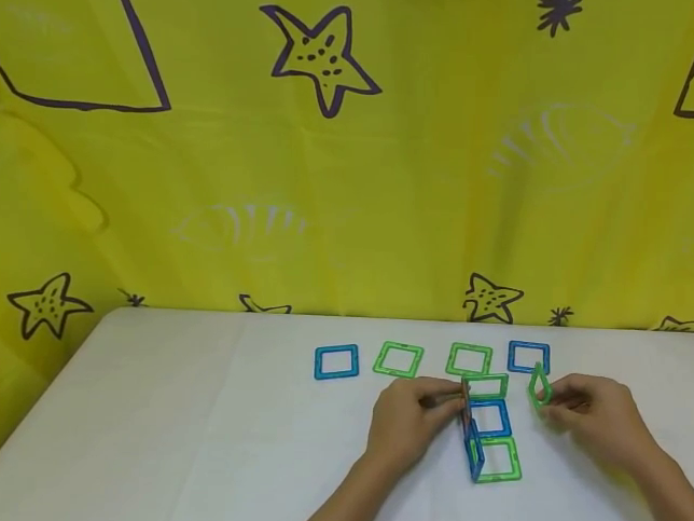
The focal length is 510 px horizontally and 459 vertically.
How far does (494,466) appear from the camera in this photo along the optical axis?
0.52 m

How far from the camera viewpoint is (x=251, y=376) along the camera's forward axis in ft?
2.19

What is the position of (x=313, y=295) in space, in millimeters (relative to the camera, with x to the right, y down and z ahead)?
(-43, 54, 722)

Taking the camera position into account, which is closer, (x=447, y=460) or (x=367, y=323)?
(x=447, y=460)

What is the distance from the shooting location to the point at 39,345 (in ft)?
2.39

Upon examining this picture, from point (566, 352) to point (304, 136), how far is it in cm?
43.3

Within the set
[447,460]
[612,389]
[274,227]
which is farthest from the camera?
[274,227]

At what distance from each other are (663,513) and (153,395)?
576 mm

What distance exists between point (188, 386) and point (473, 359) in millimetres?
354

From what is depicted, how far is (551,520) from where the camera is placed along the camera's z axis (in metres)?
0.46

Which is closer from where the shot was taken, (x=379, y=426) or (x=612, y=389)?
(x=612, y=389)

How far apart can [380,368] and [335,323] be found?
0.11 meters

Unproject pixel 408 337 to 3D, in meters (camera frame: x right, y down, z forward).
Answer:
(0.083, 0.117, 0.683)

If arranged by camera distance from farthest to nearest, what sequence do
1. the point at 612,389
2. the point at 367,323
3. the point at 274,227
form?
the point at 367,323 > the point at 274,227 > the point at 612,389

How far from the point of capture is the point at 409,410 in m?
0.52

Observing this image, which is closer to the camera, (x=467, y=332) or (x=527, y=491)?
(x=527, y=491)

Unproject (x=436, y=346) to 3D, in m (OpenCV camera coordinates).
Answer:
(0.118, 0.127, 0.663)

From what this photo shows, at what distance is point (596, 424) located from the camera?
0.45 metres

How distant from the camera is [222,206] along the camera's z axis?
2.016 feet

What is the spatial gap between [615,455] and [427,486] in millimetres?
198

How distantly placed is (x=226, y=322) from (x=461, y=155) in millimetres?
428

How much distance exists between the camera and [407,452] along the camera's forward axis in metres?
0.50

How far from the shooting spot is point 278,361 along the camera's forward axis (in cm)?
68.2
